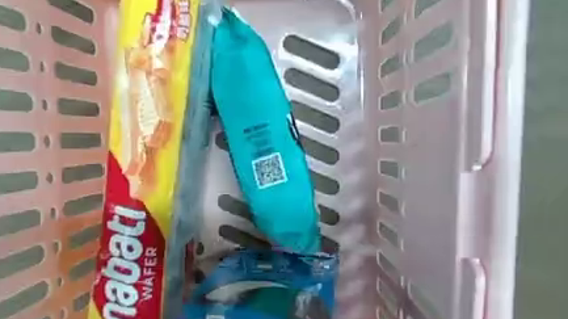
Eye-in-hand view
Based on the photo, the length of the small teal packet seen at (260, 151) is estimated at 12.4 centimetres.
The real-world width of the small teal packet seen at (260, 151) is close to 3.6 centimetres.
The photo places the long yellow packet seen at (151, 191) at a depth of 21.1 centimetres.
